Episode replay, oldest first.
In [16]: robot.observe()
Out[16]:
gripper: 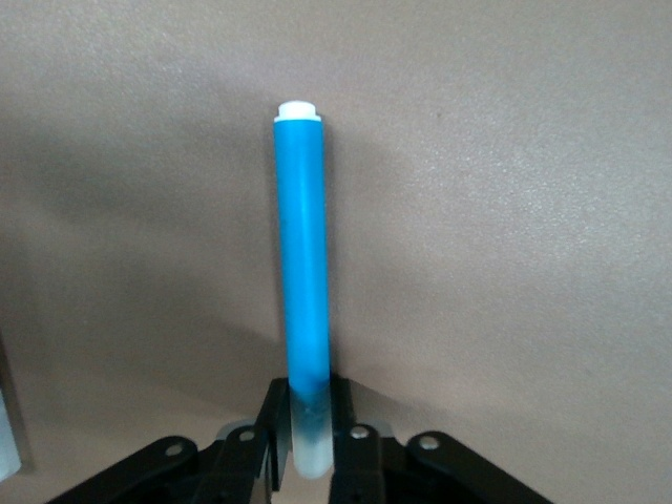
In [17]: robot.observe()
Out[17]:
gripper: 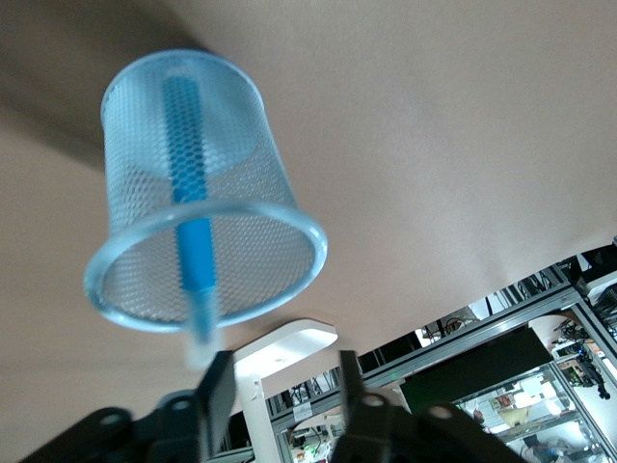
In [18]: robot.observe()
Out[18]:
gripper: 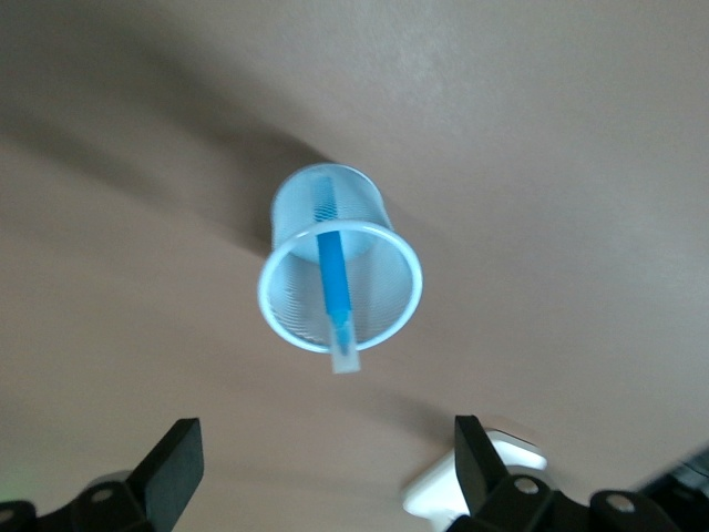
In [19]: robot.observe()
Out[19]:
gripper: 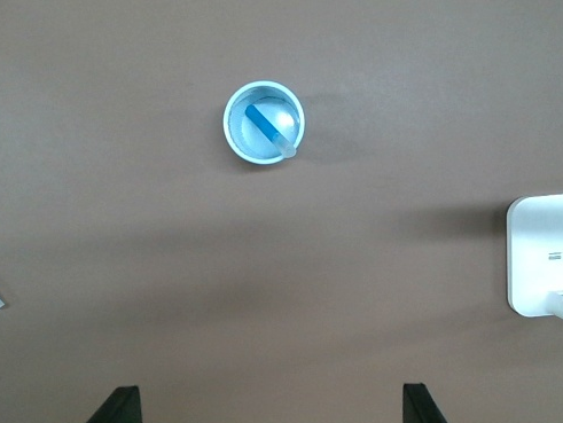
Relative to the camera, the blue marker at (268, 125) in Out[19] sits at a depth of 52.9 cm.
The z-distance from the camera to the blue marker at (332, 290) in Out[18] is 25.4 cm.
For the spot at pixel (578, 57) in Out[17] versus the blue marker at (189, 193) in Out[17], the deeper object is the spot at pixel (578, 57) in Out[17].
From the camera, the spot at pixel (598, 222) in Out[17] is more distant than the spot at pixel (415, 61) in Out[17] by 33.5 cm.
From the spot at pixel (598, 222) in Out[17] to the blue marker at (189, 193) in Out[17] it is 62.8 cm.
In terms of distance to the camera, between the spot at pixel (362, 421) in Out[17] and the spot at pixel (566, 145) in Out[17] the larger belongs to the spot at pixel (566, 145) in Out[17].
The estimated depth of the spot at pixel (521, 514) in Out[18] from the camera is 9.3 cm.
